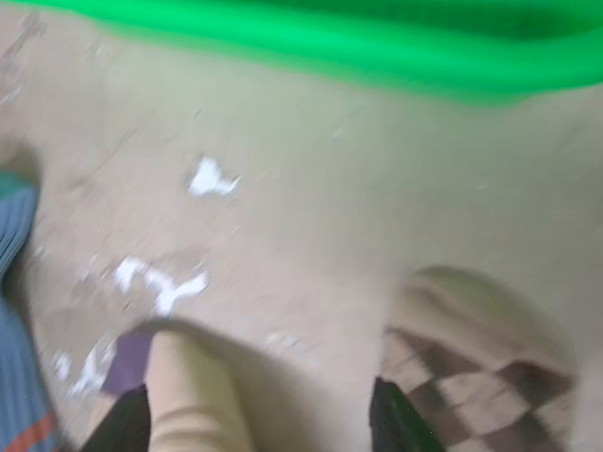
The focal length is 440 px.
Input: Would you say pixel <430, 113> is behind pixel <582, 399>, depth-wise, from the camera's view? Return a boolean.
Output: true
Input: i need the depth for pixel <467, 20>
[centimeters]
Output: 25.1
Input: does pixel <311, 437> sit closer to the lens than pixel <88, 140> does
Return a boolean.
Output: true
